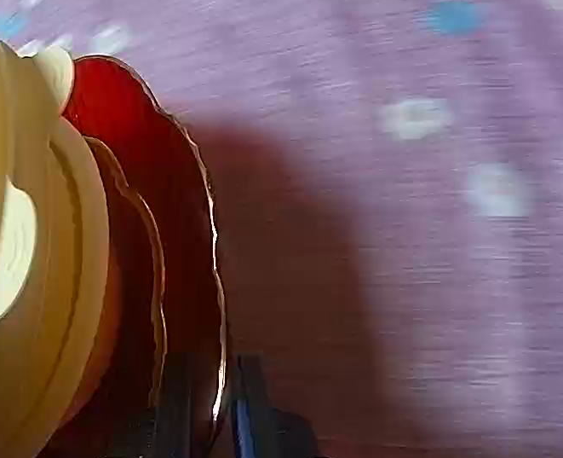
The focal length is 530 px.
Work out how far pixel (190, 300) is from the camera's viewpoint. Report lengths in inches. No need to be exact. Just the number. 5
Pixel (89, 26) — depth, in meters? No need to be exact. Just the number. 0.25
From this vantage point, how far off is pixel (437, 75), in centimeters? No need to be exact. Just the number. 18
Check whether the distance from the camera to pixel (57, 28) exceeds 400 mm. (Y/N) N
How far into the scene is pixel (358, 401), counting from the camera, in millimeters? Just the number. 155
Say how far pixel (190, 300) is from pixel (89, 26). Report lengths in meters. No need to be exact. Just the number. 0.20
